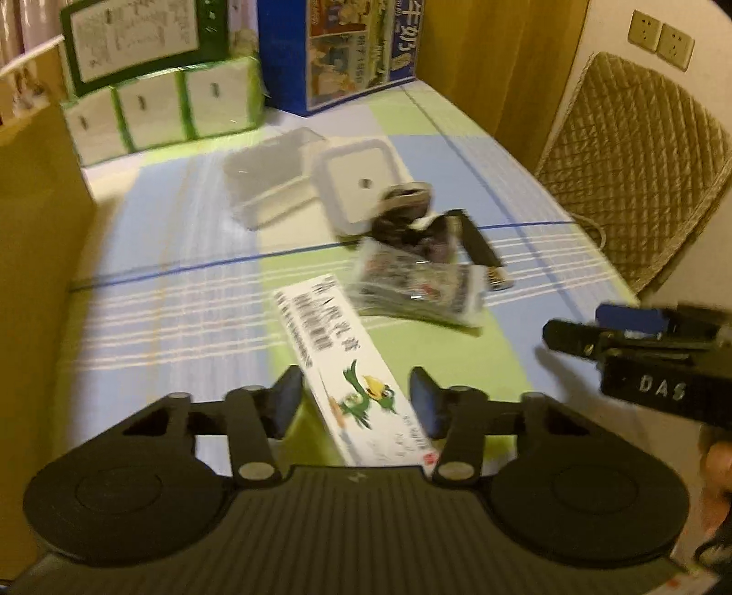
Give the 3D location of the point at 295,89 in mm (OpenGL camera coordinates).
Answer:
(-79, 255, -377)

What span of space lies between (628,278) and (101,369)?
835 millimetres

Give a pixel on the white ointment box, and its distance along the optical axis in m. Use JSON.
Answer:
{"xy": [352, 370], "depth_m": 0.147}

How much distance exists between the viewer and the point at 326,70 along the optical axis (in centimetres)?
37.4

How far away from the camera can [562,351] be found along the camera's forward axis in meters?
0.164

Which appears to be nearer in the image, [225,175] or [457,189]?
[225,175]

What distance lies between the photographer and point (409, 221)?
0.223m

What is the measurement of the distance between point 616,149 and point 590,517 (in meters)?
0.792

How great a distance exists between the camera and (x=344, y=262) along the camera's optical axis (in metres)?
0.245

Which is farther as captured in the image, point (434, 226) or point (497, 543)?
point (434, 226)

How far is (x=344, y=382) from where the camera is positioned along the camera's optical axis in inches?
5.66

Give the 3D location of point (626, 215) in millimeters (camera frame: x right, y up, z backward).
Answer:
(566, 158, -543)

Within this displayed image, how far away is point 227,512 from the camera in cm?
4.9

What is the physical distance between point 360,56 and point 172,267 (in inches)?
15.09

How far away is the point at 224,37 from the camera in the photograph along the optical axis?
0.903 ft

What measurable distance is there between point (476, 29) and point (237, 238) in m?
0.651

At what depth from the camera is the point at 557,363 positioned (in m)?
0.199

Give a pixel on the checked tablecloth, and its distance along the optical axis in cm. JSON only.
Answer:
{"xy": [173, 256], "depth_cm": 23.8}
